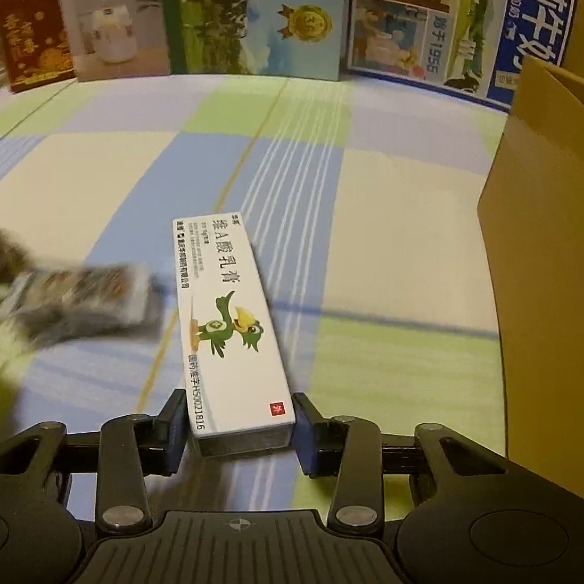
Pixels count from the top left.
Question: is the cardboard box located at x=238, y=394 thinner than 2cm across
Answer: No

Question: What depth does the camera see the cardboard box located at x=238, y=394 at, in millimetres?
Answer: About 134mm

